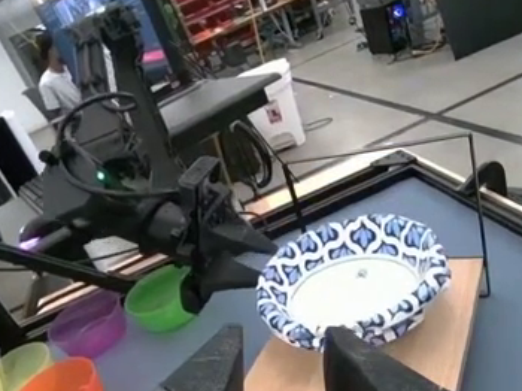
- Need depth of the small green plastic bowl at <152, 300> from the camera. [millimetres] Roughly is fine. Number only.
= 772
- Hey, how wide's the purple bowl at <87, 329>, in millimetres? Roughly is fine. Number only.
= 116
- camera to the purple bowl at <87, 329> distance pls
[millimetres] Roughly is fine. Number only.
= 768
